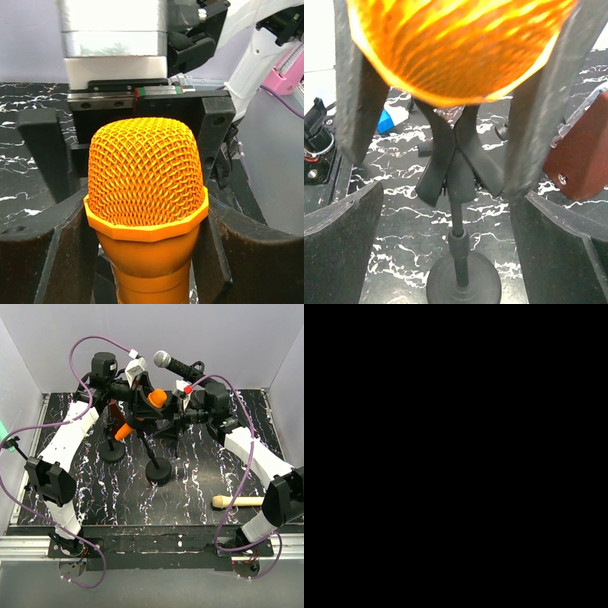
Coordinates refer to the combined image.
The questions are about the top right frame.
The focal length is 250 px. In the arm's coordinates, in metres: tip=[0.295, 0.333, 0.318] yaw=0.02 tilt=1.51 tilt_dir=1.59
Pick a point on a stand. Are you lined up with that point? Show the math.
Stand: pixel (463, 285)
Going straight down, the gripper lands at: (444, 187)
Gap right in the picture ≈ 0.000 m
Gap up in the picture ≈ -0.007 m
Picture right, in the arm's axes = (cos(yaw), sin(yaw)) = (cos(0.02), sin(0.02)) = (1.000, 0.020)
Picture up, in the arm's axes = (-sin(yaw), cos(yaw)) = (-0.020, 1.000)
Move = gap right × picture right + gap up × picture up = 0.000 × (1.000, 0.020) + (-0.007) × (-0.020, 1.000) = (0.000, -0.007) m
New position = tip + move = (0.295, 0.333) + (0.000, -0.007) = (0.295, 0.326) m
Length of the move = √(0.000² + (-0.007)²) = 0.007 m
Lined up (within 0.02 m)? 0.007 < 0.02, so yes
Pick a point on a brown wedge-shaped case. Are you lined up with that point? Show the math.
Brown wedge-shaped case: pixel (590, 142)
Going straight down, the gripper lands at: (444, 187)
Gap right in the picture ≈ 0.195 m
Gap up in the picture ≈ 0.154 m
Picture right, in the arm's axes = (cos(yaw), sin(yaw)) = (cos(0.02), sin(0.02)) = (1.000, 0.020)
Picture up, in the arm's axes = (-sin(yaw), cos(yaw)) = (-0.020, 1.000)
Move = gap right × picture right + gap up × picture up = 0.195 × (1.000, 0.020) + 0.154 × (-0.020, 1.000) = (0.192, 0.158) m
New position = tip + move = (0.295, 0.333) + (0.192, 0.158) = (0.487, 0.491) m
Length of the move = √(0.192² + 0.158²) = 0.249 m
Lined up (within 0.02 m)? 0.249 ≥ 0.02, so no
